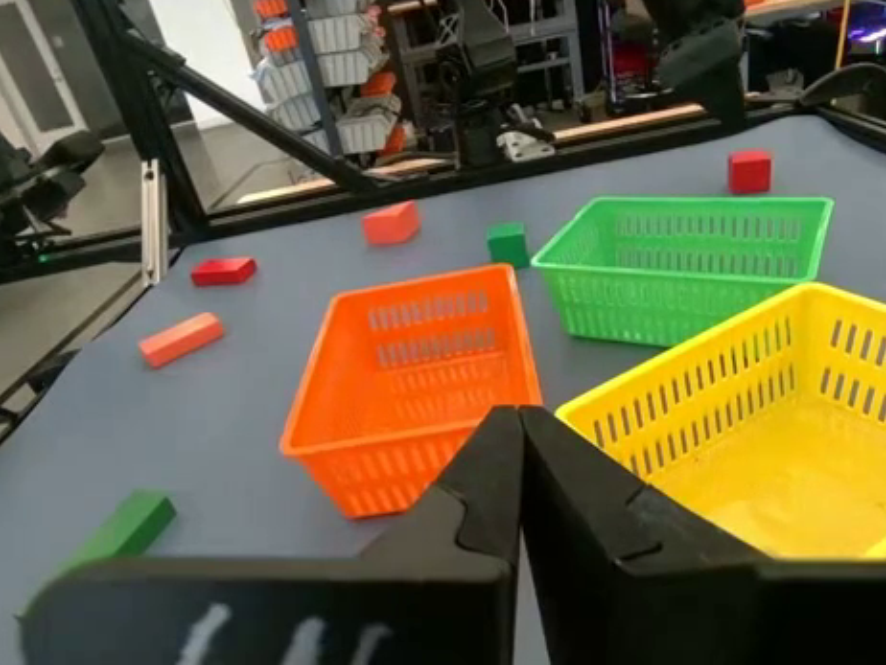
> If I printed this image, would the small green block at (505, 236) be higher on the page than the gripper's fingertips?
yes
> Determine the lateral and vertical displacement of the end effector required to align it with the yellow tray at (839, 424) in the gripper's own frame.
right: 16 centimeters, down: 9 centimeters
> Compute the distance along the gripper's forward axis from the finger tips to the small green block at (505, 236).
39 centimeters
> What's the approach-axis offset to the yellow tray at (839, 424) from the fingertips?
15 centimeters
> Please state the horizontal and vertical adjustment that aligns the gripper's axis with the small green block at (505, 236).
right: 3 centimeters, down: 5 centimeters
